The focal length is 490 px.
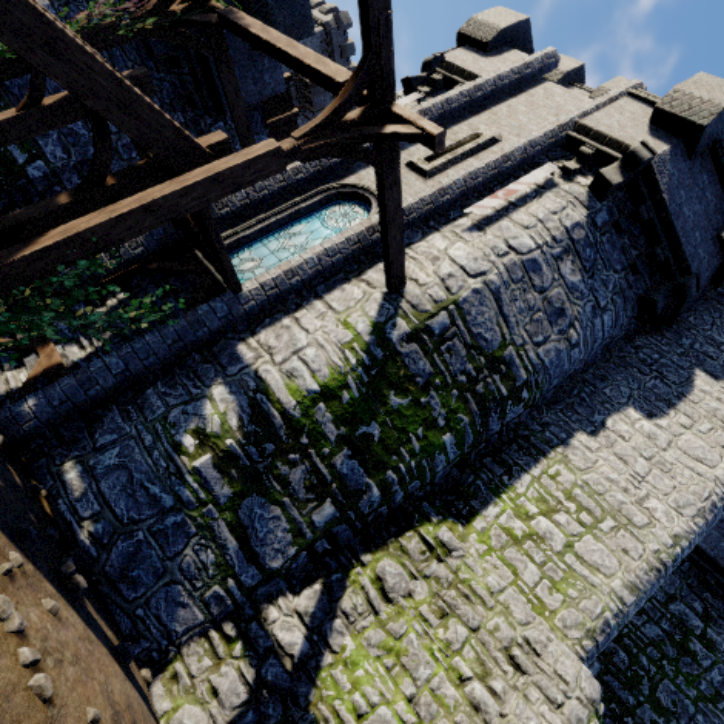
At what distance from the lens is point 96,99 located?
20.2ft

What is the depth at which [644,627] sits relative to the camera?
1545 centimetres

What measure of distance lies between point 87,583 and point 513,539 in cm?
751

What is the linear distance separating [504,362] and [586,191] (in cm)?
466

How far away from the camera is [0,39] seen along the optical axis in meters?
5.40

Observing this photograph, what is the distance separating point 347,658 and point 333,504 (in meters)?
2.52

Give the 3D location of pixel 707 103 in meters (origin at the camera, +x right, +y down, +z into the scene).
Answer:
(8.03, -5.97, 11.01)

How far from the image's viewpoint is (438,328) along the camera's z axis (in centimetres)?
966

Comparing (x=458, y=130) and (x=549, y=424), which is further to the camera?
(x=458, y=130)

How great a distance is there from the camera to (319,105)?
201 feet

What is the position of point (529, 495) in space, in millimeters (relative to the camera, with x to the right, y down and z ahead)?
(3664, 2904, 10384)

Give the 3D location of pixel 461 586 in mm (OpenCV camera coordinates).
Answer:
(1875, 4185, 8940)

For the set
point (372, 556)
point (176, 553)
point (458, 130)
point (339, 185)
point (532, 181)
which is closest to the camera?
point (176, 553)

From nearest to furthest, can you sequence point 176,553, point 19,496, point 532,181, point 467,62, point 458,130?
point 19,496 → point 176,553 → point 532,181 → point 458,130 → point 467,62

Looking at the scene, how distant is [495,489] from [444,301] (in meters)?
4.28

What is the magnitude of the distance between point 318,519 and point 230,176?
18.8 feet

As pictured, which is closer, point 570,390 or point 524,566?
point 524,566

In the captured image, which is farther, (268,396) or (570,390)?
(570,390)

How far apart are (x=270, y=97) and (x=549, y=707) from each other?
17.5 metres

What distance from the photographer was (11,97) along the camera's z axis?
12.4 meters

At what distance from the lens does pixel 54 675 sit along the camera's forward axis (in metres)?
4.83

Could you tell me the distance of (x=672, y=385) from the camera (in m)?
11.6

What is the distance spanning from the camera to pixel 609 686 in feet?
48.0
